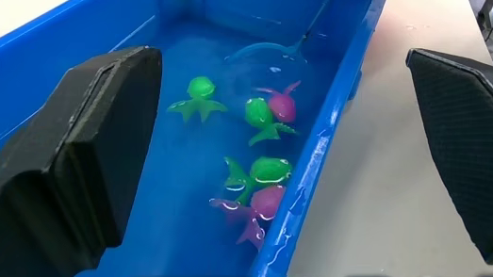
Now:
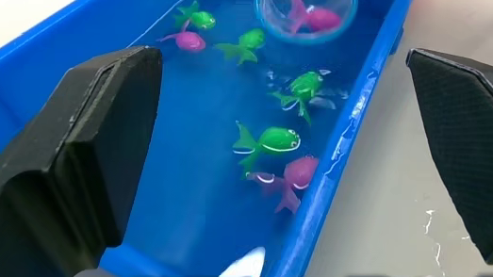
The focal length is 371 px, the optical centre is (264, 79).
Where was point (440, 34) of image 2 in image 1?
[399, 76]
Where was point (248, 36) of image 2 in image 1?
[200, 83]
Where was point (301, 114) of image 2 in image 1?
moved
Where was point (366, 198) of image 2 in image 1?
[325, 268]
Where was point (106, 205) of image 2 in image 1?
on the gripper
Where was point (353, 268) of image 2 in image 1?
out of view
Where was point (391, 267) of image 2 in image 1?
out of view
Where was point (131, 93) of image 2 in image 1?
on the gripper
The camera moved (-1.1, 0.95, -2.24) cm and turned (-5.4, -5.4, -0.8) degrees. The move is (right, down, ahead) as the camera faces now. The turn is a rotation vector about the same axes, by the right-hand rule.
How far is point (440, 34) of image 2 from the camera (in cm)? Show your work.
In image 1: (399, 76)
Lens distortion: small
Corrected for the turn = (399, 76) rotated by (5.4, 5.4, 0.8) degrees = (441, 42)
Parallax in y = 42 - 34 = 8 px, too small to triangulate
Depth ≈ 33.0 cm
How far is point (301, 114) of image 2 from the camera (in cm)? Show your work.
In image 1: it moved, so can't triangulate
Depth ≈ 24.0 cm
